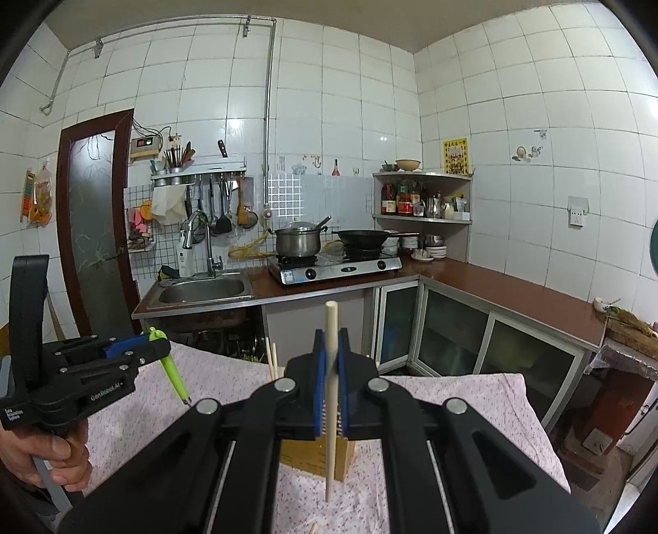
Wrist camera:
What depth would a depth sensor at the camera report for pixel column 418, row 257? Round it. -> Approximately 6 feet.
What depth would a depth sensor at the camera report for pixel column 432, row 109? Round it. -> Approximately 6 feet.
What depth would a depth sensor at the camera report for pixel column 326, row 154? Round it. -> Approximately 5 feet.
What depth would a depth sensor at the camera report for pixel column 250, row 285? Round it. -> Approximately 4 feet.
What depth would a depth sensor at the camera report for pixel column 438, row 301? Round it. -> Approximately 4 feet.
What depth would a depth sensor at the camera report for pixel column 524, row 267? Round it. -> Approximately 4 feet.
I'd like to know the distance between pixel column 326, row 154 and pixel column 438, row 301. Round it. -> Approximately 4 feet.
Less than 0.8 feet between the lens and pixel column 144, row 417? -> No.
